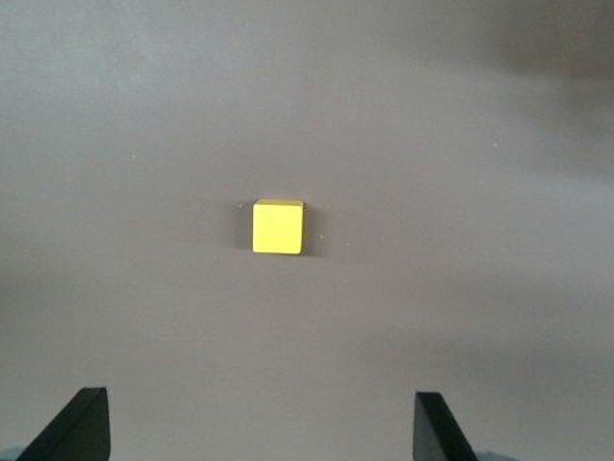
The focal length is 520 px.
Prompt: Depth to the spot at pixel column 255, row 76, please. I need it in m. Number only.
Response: 0.560

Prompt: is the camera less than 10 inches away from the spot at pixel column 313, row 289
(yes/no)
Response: No.

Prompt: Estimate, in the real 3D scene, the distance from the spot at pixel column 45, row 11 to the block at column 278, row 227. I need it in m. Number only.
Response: 0.348

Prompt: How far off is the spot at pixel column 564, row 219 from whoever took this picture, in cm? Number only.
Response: 57.5

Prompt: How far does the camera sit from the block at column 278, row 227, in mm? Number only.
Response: 556

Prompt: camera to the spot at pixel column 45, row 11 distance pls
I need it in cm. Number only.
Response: 55.6

